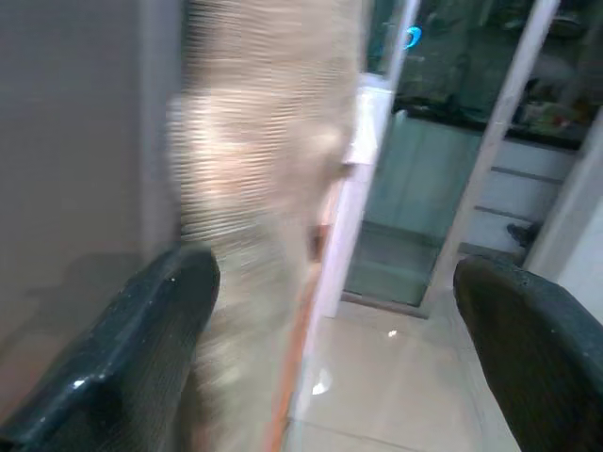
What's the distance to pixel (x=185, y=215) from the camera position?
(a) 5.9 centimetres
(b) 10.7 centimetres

(b) 10.7 centimetres

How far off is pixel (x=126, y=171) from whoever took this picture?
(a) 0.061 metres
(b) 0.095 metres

(b) 0.095 metres

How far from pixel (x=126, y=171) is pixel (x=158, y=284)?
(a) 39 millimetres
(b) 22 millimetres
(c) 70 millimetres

(a) 39 millimetres

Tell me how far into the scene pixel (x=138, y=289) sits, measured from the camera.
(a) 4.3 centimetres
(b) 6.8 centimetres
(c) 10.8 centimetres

(b) 6.8 centimetres

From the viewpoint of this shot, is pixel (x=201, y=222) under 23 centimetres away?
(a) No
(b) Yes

(b) Yes

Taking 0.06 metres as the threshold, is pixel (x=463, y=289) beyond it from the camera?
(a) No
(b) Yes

(b) Yes

